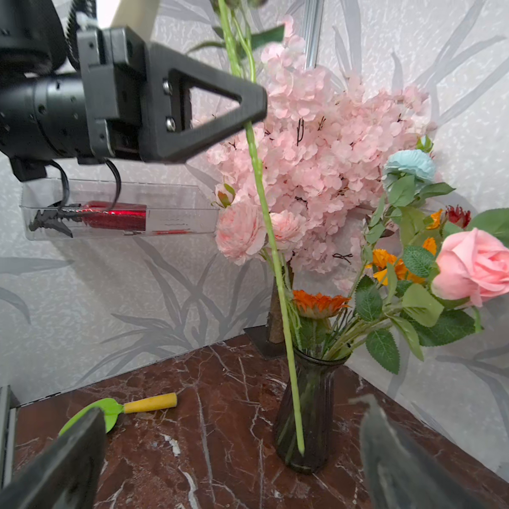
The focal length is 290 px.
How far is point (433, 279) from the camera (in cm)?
24.3
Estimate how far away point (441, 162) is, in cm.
55.2
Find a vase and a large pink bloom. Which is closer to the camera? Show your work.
Vase: pixel (315, 372), depth ≈ 43.4 cm
Large pink bloom: pixel (482, 271), depth ≈ 21.0 cm
Compare the depths: 21.0 < 43.4
Answer: large pink bloom
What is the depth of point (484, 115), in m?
0.493
